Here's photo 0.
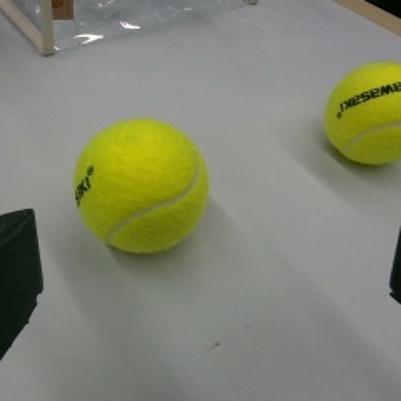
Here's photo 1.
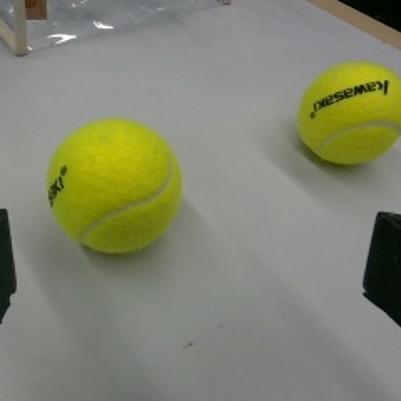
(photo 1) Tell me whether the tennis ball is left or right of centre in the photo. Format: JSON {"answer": "left"}
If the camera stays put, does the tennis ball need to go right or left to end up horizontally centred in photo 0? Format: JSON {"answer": "right"}
